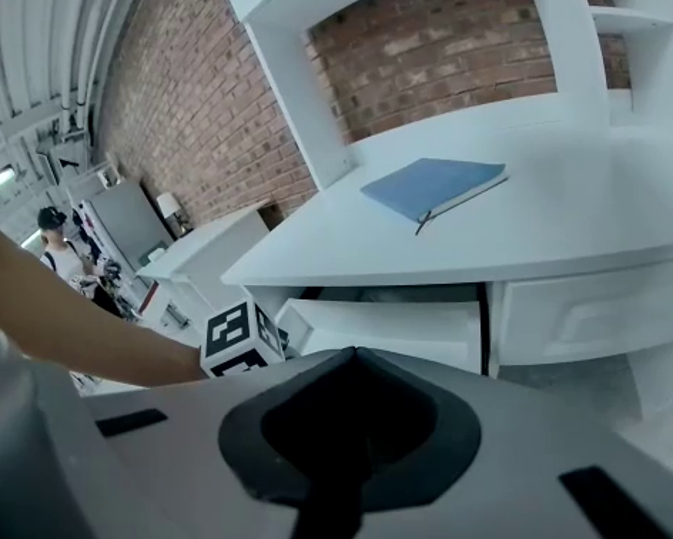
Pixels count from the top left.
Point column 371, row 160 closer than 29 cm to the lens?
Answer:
No
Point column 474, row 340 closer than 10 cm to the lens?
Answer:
No
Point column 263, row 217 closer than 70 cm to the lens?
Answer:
No
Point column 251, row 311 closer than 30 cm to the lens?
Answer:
Yes
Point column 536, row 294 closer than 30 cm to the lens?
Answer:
Yes
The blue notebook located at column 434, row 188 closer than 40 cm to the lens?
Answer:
Yes
